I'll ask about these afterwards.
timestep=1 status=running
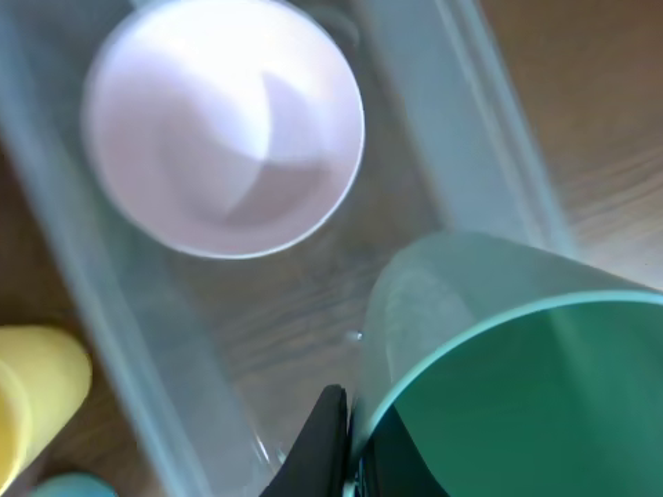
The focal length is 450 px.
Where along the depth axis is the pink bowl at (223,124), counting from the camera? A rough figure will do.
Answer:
Close to 0.26 m.
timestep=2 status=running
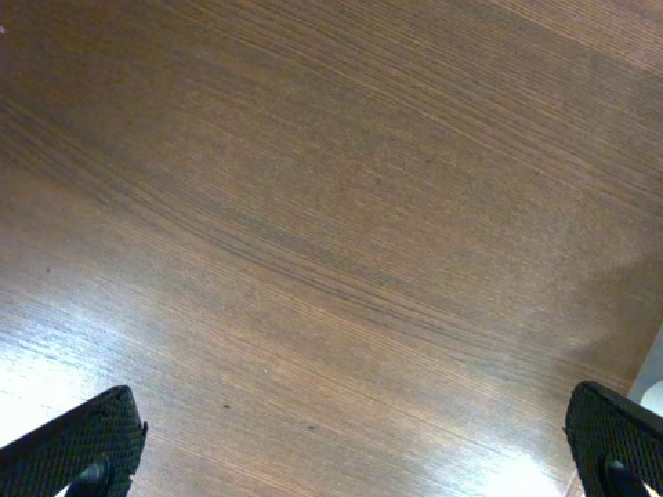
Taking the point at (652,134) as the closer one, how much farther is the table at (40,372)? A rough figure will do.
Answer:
About 0.07 m further away.
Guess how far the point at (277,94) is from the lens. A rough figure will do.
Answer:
The depth is 0.37 m.
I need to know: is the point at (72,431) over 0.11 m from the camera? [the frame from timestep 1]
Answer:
yes
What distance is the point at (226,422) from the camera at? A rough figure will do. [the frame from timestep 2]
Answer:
Approximately 0.40 m.
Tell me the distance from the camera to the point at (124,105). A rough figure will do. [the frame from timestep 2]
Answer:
Roughly 0.38 m.
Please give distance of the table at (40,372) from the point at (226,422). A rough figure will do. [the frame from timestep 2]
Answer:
Approximately 0.17 m.
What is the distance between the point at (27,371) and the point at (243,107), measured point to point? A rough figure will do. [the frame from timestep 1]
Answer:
0.16 m or so.
